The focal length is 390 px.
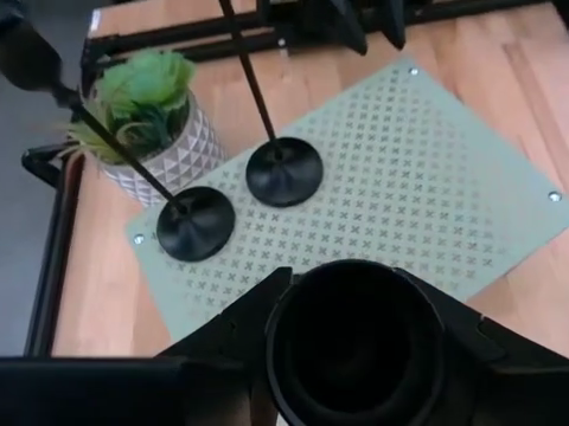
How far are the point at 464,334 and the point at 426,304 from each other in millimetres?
12

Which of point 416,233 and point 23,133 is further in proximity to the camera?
point 23,133

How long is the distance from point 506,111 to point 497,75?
0.210 feet

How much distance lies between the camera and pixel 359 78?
553 mm

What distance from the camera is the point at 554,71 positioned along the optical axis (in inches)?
19.93

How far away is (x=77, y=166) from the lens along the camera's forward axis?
559 millimetres

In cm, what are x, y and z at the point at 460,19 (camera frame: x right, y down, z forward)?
(26.9, -29.6, 57.2)

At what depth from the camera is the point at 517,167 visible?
1.015 feet

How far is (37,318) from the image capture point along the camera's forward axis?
0.453m

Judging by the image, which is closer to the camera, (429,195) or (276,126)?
(429,195)

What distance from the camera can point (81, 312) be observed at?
467mm

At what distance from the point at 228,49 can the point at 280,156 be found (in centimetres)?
36.3

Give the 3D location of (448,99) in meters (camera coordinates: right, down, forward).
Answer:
(0.153, -0.105, 0.349)

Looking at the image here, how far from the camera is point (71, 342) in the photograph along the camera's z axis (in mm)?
454

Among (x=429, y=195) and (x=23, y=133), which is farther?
(x=23, y=133)

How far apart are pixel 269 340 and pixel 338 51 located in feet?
1.917

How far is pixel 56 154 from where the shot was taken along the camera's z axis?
0.550 m
